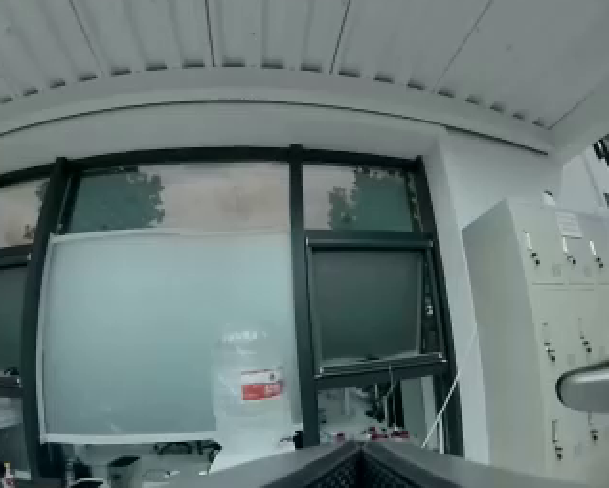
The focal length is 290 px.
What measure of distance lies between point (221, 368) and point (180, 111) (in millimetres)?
1531

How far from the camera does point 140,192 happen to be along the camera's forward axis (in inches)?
75.18

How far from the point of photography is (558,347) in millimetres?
907

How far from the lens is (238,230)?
6.029 ft

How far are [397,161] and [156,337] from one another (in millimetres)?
1995

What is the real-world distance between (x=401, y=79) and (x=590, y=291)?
5.824 ft

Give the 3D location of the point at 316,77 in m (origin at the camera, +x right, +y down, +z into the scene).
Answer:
(0.048, -1.080, 1.815)

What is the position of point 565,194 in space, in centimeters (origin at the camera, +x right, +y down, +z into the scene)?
(215.0, -53.5, 185.8)

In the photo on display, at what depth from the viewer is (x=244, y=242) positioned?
71.09 inches

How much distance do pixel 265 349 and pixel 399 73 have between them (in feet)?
6.21

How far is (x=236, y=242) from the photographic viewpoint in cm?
180.2

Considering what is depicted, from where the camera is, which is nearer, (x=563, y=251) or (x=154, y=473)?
(x=563, y=251)

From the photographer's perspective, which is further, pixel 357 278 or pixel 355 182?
pixel 355 182

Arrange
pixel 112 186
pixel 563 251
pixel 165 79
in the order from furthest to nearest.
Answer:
pixel 112 186, pixel 165 79, pixel 563 251

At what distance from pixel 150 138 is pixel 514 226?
2.21 meters

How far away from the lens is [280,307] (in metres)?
1.67

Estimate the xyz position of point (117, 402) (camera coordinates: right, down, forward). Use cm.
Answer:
(-110.6, 83.7, 139.7)

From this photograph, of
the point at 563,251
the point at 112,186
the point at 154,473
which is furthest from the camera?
the point at 112,186

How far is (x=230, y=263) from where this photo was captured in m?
1.75

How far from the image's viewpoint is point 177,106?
1.74m

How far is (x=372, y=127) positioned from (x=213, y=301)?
147.2 cm

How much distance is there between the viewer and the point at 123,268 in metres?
1.69

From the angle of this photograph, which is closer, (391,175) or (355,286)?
(355,286)
